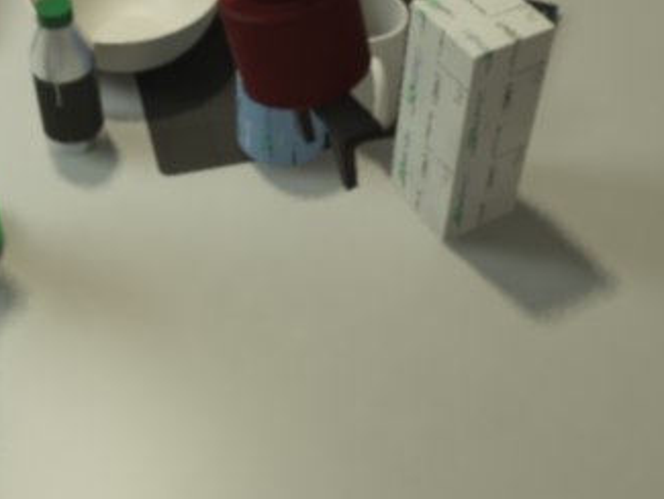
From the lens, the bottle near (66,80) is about 85.6 centimetres away.
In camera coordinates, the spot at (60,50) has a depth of 84.0 centimetres.
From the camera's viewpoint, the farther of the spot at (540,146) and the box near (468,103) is the spot at (540,146).
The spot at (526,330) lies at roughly 82.3 centimetres from the camera.
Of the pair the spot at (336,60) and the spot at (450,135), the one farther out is the spot at (450,135).
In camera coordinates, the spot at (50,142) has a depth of 91.6 centimetres.
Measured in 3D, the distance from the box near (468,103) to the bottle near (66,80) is 32.7 centimetres.
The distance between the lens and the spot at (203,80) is 99.3 centimetres.
